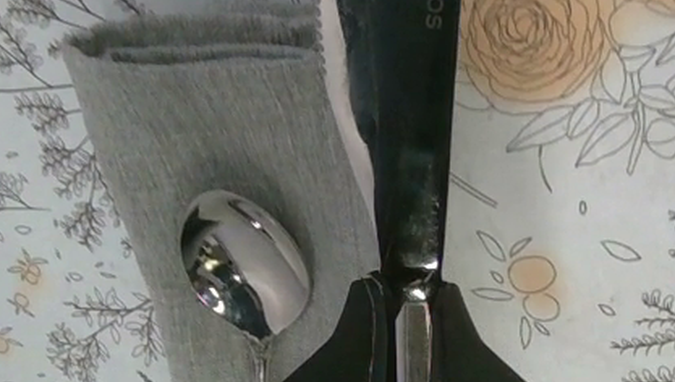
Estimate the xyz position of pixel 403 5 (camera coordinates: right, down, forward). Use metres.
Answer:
(0.011, -0.030, 0.113)

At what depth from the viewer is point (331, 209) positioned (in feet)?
0.63

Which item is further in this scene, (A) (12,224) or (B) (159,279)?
(A) (12,224)

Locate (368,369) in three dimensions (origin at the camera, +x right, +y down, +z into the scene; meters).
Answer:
(0.004, 0.024, 0.093)

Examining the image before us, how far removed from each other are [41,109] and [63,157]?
0.053ft

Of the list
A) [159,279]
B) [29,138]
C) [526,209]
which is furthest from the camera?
[29,138]

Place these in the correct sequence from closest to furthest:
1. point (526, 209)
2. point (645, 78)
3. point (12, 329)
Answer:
point (645, 78), point (526, 209), point (12, 329)

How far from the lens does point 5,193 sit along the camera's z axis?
0.25 meters

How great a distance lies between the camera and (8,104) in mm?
231

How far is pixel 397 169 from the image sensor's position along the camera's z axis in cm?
12.3

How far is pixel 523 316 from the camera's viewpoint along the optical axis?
0.18 m

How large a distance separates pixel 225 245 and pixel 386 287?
65 mm

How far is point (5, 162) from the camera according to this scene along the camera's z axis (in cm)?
24.1

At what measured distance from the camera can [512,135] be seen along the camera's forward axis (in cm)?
16.9

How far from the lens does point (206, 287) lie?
0.19 metres

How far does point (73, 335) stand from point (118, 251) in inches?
1.81

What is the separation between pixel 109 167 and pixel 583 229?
0.401 feet

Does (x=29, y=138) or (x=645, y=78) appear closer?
(x=645, y=78)

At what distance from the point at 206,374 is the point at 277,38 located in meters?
0.10

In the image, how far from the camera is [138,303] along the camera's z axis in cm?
24.1

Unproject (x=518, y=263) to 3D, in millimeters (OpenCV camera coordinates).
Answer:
(48, 19, 180)

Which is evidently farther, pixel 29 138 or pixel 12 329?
pixel 12 329

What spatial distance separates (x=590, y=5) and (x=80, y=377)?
0.720 feet
